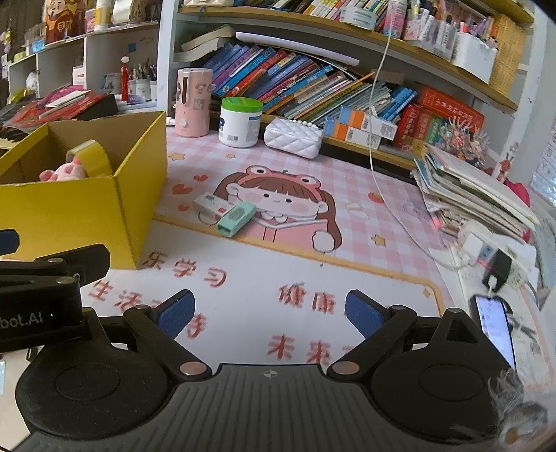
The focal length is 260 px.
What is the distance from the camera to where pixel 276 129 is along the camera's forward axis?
21.21 inches

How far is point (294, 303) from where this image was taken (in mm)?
272

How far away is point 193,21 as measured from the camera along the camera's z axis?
1.756 ft

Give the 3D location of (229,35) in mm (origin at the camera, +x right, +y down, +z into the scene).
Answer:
(-103, -516, 538)

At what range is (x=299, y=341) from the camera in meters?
0.24

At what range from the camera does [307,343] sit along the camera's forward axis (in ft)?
0.78

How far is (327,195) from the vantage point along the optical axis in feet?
1.50

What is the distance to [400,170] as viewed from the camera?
0.60m

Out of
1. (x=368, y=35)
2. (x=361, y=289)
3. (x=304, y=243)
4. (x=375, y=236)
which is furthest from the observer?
(x=368, y=35)

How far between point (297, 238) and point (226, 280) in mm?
122

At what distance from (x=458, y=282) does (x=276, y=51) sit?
26.01 inches

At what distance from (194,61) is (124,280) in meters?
0.65

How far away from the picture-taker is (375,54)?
21.01 inches

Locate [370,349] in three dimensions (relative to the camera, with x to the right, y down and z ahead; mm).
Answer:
(28, 33, 63)

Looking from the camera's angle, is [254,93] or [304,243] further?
[254,93]

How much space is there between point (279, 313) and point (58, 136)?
0.46 metres

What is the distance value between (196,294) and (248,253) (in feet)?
0.28

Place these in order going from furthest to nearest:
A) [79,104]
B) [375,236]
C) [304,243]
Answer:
[79,104]
[375,236]
[304,243]

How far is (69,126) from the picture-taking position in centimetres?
31.9

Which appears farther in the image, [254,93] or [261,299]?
[254,93]

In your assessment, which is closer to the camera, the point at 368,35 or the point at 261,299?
the point at 261,299

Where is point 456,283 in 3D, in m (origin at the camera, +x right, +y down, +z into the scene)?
(0.298, 0.083, 0.327)

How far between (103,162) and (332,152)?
0.51 meters
